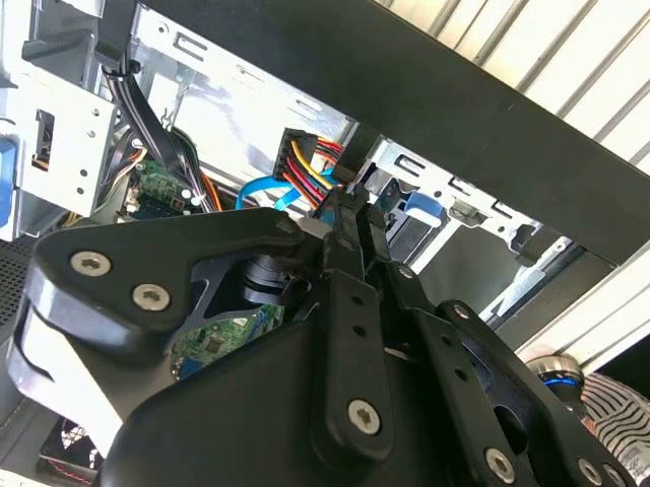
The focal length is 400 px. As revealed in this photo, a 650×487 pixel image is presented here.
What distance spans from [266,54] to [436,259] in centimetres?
22.7

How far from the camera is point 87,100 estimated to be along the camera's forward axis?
0.520ft

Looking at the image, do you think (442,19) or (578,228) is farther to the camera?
(442,19)

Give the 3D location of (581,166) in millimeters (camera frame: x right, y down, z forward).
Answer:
(97, -28, 150)

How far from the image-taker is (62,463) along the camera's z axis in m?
0.336

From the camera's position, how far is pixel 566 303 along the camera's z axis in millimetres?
187

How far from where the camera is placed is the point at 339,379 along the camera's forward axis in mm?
71

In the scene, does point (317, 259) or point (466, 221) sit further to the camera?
point (466, 221)

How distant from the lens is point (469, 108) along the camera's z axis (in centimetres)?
14.1

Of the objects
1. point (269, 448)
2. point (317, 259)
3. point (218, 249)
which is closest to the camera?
point (269, 448)

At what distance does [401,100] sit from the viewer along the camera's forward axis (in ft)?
0.464

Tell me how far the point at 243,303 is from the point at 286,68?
0.082 meters

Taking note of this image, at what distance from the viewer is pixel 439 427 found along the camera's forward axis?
0.078 meters

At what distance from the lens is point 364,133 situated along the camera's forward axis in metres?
0.153

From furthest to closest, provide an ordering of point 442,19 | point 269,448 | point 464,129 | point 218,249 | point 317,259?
point 442,19 > point 464,129 > point 317,259 > point 218,249 > point 269,448

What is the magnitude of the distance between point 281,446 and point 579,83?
34.2 centimetres

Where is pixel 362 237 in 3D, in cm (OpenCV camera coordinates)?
(1.5, -0.1, 15.4)

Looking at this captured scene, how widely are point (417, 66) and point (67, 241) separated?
11.6 cm

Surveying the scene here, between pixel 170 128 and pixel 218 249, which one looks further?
pixel 170 128

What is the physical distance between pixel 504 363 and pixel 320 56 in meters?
0.111

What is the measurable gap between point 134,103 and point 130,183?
0.162m

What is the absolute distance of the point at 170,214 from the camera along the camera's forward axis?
0.348 m

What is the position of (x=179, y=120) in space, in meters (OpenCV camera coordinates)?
(-0.119, -0.099, 0.329)
